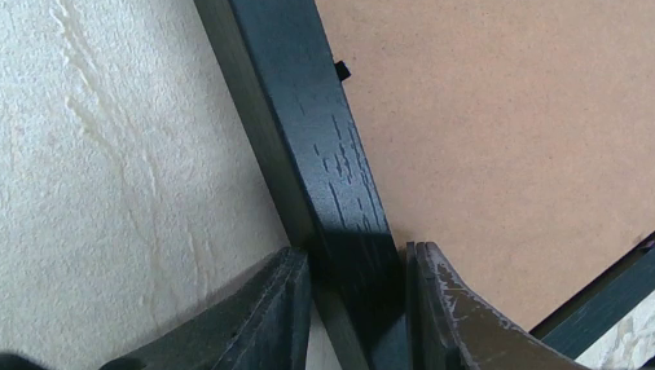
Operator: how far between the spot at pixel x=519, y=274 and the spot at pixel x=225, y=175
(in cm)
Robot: 10 cm.
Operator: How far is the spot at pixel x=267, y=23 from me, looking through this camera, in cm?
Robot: 12 cm.
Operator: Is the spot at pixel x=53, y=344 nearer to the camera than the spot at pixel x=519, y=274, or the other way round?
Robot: The spot at pixel x=53, y=344.
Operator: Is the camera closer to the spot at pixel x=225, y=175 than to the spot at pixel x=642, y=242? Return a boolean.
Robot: True
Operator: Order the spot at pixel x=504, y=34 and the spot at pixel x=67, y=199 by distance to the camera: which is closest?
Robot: The spot at pixel x=67, y=199.
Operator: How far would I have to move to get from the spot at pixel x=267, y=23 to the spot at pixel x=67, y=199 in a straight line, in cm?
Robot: 6 cm.
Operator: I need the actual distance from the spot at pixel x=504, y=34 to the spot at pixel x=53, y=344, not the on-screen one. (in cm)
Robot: 14 cm.
